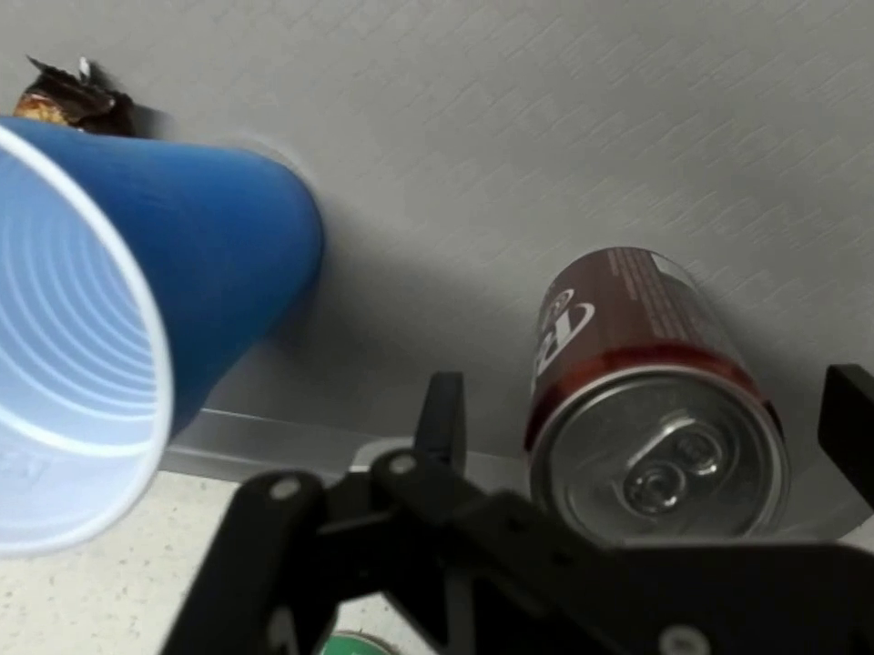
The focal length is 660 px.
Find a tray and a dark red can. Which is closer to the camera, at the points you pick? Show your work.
Tray: at (658, 136), depth: about 21.7 cm
Dark red can: at (649, 382), depth: about 13.4 cm
Comparison: 13.4 < 21.7
Closer: dark red can
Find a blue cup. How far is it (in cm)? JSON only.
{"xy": [167, 265], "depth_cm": 12.9}
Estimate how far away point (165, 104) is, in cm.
22.4
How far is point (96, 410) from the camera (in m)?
0.177
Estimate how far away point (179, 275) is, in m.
0.131
